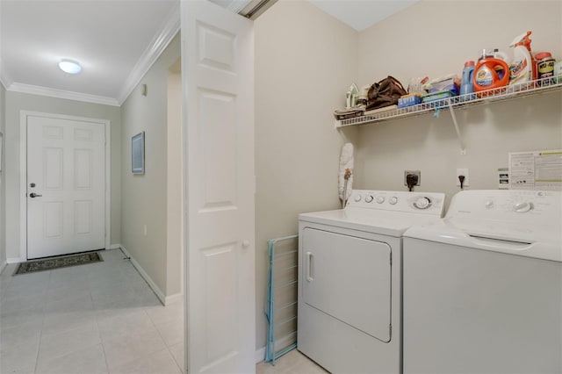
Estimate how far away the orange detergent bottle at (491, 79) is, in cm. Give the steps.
Endpoints: (491, 55), (491, 95)
Actual size ≈ 21.8 cm
Size in pixels = 95 - 55 = 40 px
Focal length ≈ 260 px
Depth = focal length × actual size / size in pixels = 260 × 21.8 / 40 = 141.7 cm
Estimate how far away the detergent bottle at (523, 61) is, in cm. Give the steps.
Endpoints: (522, 33), (525, 82)
Actual size ≈ 25.0 cm
Size in pixels = √((525 - 522)² + (82 - 33)²) = 49 px
Depth = focal length × actual size / size in pixels = 260 × 25.0 / 49 = 132.7 cm
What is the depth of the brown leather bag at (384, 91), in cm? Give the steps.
Endpoints: (366, 93), (407, 93)
Actual size ≈ 28.6 cm
Size in pixels = 407 - 366 = 41 px
Depth = focal length × actual size / size in pixels = 260 × 28.6 / 41 = 181.4 cm
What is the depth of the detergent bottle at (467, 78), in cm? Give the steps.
Endpoints: (468, 61), (466, 100)
Actual size ≈ 23.2 cm
Size in pixels = √((468 - 466)² + (100 - 61)²) = 39 px
Depth = focal length × actual size / size in pixels = 260 × 23.2 / 39 = 154.7 cm
